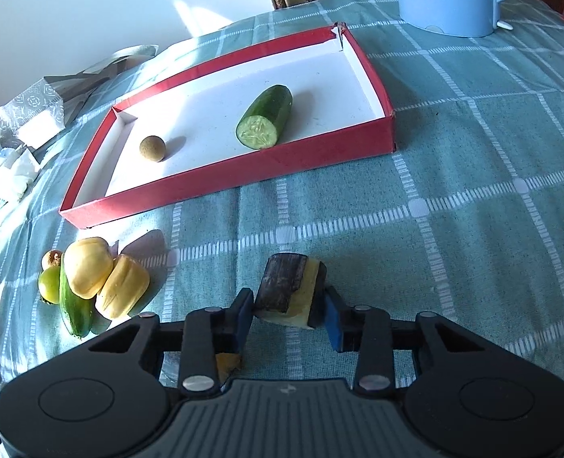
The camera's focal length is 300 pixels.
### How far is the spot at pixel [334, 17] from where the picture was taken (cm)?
37.6

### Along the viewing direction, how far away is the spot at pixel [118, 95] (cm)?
43.3

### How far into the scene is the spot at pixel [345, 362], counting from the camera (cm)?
14.7

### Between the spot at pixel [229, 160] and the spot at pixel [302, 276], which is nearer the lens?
spot at pixel [302, 276]

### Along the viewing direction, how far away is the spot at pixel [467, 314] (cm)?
13.9

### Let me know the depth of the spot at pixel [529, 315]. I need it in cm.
12.3

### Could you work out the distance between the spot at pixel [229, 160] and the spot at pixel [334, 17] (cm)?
34.9

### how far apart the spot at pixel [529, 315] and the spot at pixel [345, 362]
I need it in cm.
11.3

